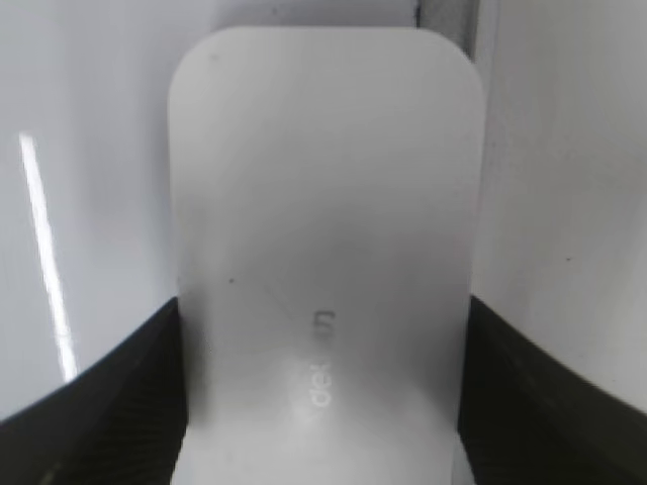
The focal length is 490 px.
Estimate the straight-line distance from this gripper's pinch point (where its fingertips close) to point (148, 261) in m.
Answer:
0.056

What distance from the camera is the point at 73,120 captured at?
0.132 m

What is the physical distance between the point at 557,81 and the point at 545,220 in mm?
37

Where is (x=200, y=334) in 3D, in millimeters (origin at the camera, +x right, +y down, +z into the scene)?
(-25, 22, 100)

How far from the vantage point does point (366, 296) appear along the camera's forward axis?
98 mm

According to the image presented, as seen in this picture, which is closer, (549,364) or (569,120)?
(549,364)

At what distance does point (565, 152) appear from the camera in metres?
0.133

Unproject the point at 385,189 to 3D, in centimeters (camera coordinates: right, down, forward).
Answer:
(1.1, -0.7, 9.3)

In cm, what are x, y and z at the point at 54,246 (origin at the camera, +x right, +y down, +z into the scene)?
(-7.8, 0.6, 14.3)

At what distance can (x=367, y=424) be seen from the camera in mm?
105

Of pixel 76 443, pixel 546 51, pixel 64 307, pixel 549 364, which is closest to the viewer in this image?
pixel 76 443

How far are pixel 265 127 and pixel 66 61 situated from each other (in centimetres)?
7.0

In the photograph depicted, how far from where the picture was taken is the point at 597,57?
0.126 m

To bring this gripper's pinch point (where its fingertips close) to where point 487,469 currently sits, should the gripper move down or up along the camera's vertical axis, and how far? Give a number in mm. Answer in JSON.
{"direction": "down", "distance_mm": 21}

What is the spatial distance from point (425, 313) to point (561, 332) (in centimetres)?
7.2

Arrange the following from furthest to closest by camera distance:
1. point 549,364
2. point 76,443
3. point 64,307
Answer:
point 64,307
point 549,364
point 76,443

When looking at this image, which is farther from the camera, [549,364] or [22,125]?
[22,125]

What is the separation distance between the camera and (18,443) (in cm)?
6.4

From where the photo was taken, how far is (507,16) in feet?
0.408

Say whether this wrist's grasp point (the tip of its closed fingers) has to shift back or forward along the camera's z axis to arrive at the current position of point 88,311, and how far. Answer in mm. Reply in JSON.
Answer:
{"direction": "forward", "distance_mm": 28}

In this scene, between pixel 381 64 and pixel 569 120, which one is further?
pixel 569 120

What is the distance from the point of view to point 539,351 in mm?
91

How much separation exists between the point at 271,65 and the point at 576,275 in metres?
0.106

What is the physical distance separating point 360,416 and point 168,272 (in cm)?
7.1

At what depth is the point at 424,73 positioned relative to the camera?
9.0 cm

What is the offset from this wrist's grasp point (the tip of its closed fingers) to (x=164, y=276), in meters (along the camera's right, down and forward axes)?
(-0.045, -0.010, 0.023)

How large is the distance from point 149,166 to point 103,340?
0.057 metres
